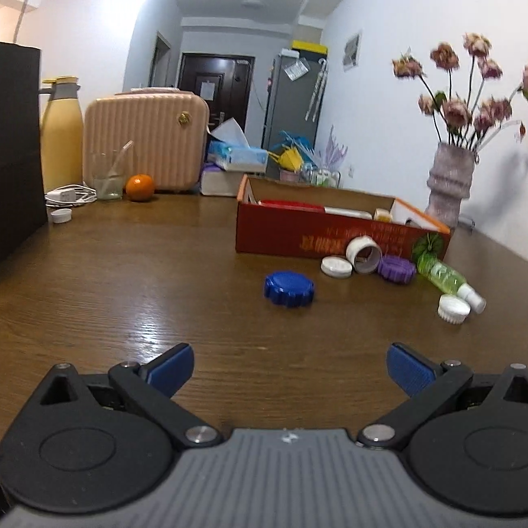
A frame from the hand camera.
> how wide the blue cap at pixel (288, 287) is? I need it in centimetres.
Best guess: 5.2 centimetres.
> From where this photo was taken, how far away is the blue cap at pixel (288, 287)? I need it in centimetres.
It's 30.5 centimetres away.
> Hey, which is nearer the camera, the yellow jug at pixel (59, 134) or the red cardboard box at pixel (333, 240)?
The red cardboard box is in front.
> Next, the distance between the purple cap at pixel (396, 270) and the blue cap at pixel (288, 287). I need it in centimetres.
About 16.1 centimetres, straight-line.
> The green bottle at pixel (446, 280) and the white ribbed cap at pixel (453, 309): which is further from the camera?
That would be the green bottle.
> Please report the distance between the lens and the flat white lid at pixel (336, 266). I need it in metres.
It's roughly 0.389 metres from the lens.
